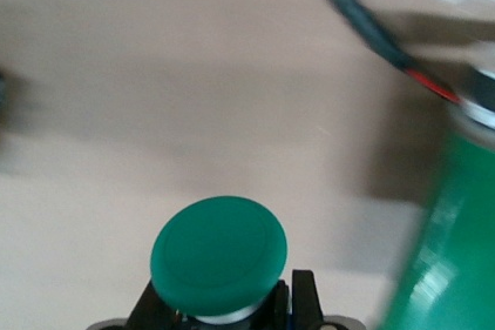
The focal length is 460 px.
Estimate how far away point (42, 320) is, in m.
0.378
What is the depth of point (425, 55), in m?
0.209
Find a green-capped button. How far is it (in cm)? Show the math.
Position in the image: (219, 253)
Edge pixels: (151, 256), (285, 256)
Apparent size = 285 - 151 = 134 px
Real size ≈ 3.7 cm
Depth = focal length × real size / apparent size = 460 × 3.7 / 134 = 12.7 cm
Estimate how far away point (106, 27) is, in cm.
21.3
